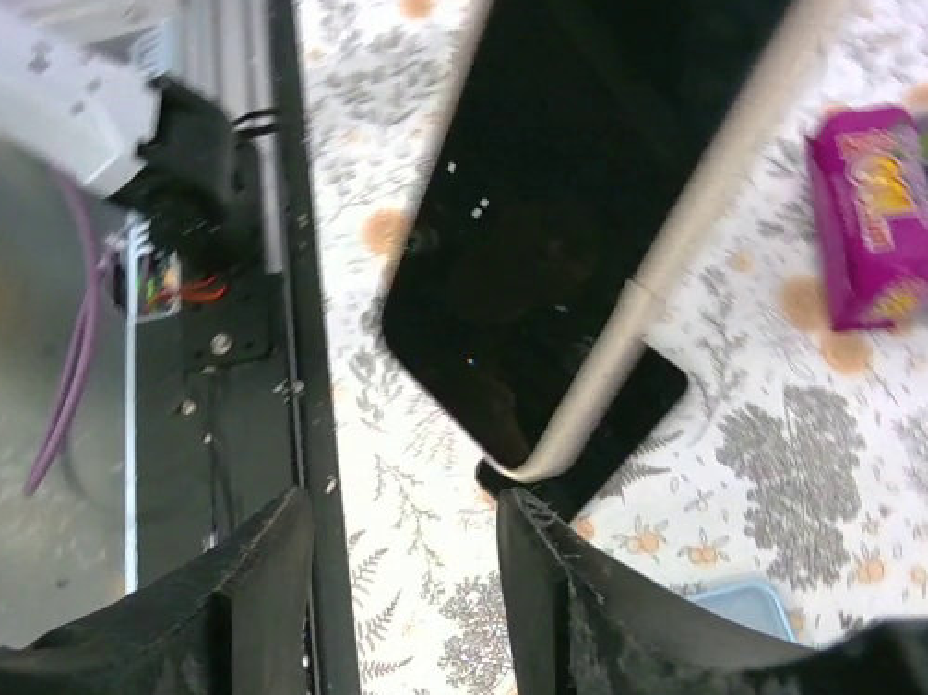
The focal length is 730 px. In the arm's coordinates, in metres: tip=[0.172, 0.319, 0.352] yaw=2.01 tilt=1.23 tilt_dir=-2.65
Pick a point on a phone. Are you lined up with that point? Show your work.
Phone: at (618, 93)
Where the gripper would land if lowered straight down: (487, 624)
Error right in the picture ≈ 0.050 m
Error up in the picture ≈ 0.077 m
Picture right, in the arm's axes = (cos(yaw), sin(yaw)) = (cos(2.01), sin(2.01)) = (-0.425, 0.905)
Picture up, in the arm's axes = (-sin(yaw), cos(yaw)) = (-0.905, -0.425)
Move = error right × picture right + error up × picture up = 0.050 × (-0.425, 0.905) + 0.077 × (-0.905, -0.425) = (-0.091, 0.013) m
New position = tip + move = (0.172, 0.319) + (-0.091, 0.013) = (0.081, 0.332) m
Distance to move = √((-0.091)² + 0.013²) = 0.092 m
Lined up (within 0.02 m)? 0.092 ≥ 0.02, so no
